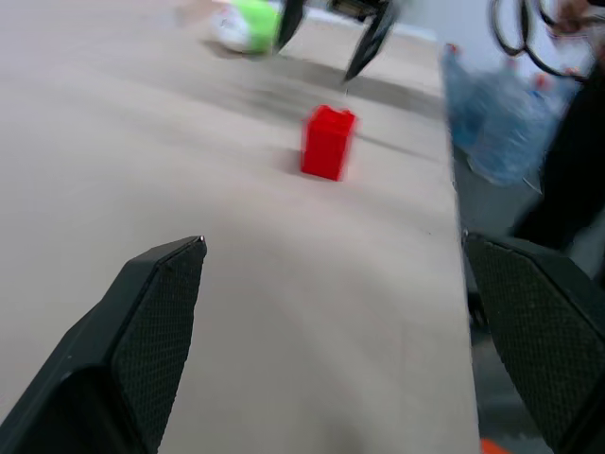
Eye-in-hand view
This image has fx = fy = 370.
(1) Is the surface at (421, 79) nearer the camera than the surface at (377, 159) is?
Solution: no
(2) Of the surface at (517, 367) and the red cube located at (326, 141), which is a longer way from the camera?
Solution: red cube located at (326, 141)
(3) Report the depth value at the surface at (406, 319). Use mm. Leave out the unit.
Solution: 181
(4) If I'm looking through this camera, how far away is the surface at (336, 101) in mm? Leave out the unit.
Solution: 367
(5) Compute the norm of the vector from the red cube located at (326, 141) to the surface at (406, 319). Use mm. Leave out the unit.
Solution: 125
